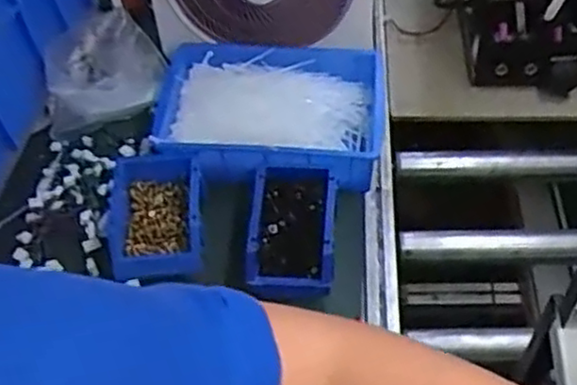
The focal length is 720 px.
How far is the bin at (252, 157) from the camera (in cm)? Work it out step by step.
Edge pixels: (155, 107), (384, 125)
Actual size: about 31.3 cm
Size in the image = sqrt((384 - 155)^2 + (125 - 107)^2) = 230 px
Depth = focal length * actual size / size in the image = 720 * 31.3 / 230 = 98.0 cm
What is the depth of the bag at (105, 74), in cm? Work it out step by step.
Edge pixels: (97, 11), (96, 129)
Actual size: about 17.2 cm
Size in the image = sqrt((97 - 96)^2 + (129 - 11)^2) = 118 px
Depth = focal length * actual size / size in the image = 720 * 17.2 / 118 = 104.9 cm
